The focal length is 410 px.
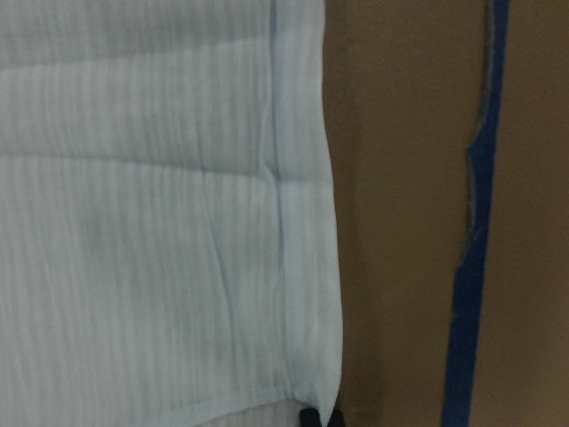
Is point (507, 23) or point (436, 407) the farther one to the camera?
point (436, 407)

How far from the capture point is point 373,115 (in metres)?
0.133

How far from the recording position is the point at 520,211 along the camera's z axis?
0.444 feet

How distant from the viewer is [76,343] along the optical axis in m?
0.150

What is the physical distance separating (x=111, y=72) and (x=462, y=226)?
126mm

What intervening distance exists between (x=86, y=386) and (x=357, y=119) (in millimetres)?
137

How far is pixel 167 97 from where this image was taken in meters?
0.134

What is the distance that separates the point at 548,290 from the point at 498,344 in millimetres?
25

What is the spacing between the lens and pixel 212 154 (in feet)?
0.448

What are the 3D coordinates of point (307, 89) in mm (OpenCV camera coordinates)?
(7, -39, 132)

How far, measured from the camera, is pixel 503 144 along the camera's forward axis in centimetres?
13.2

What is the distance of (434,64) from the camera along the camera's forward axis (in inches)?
5.10

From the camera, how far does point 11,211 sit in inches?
5.63

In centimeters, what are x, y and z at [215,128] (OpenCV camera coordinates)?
(-2.3, -2.7, 13.5)

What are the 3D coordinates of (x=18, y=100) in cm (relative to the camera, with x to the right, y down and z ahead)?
(-8.9, -3.7, 13.7)

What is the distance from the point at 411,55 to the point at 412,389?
0.374 ft

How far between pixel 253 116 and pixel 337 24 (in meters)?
0.039

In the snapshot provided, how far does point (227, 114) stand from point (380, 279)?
0.249 ft

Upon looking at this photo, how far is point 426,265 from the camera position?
14.0 cm
